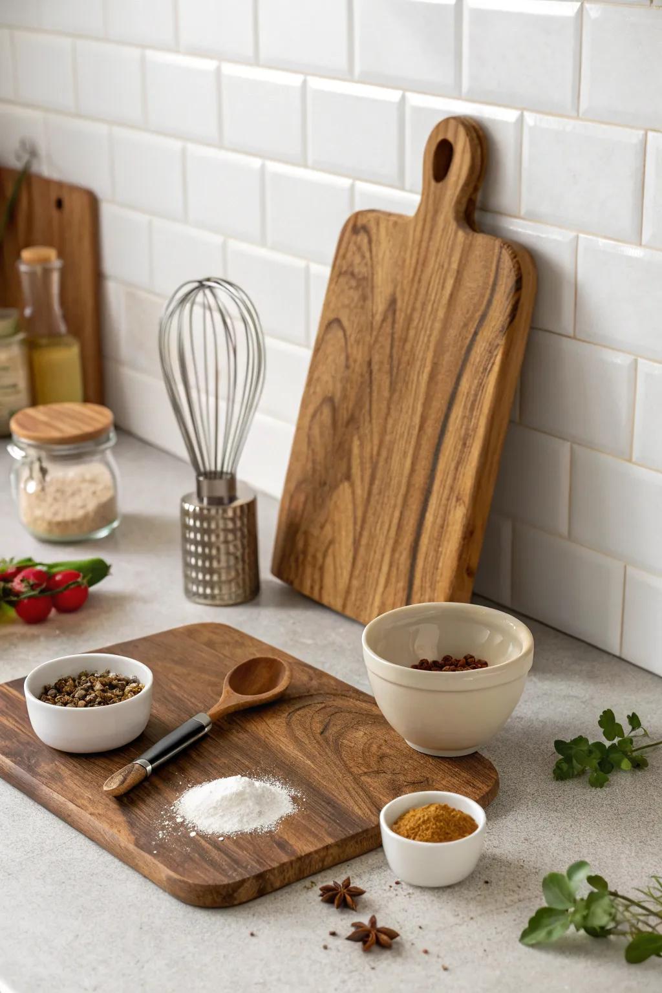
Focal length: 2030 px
(1) Quick one: the pile of white flour at (234, 805) or the perforated metal utensil holder at (220, 548), which is farther out from the camera?
Solution: The perforated metal utensil holder is the farther one.
(2) Quick one: the wooden spoon at (233, 699) or the metal balloon whisk at (215, 430), which is farther out from the camera?
Solution: The metal balloon whisk is the farther one.
(3) Quick one: the cream ceramic bowl at (446, 694) or the glass jar with wooden lid at (64, 470), which is farther out from the camera?
Solution: The glass jar with wooden lid is the farther one.
(4) Quick one: the spot at pixel (82, 390) or the spot at pixel (94, 818), which is farther out from the camera?
Solution: The spot at pixel (82, 390) is the farther one.
(5) Not the pixel distance, the real one: how far is the perforated metal utensil holder at (220, 548) from the wooden spoon at (233, 699) in centimeters?
Solution: I'd say 22 cm.
(6) Depth to the spot at pixel (305, 79), please. I need it in centimeters.
Solution: About 166 cm.
(7) Compute the norm of the vector from the cream ceramic bowl at (446, 694) to the metal balloon whisk at (215, 430). I need it in centimeters.
Solution: My estimate is 51 cm.
(8) Give me the range from the camera to the spot at pixel (264, 215). I need it in centimeters.
Solution: It's 175 cm away.
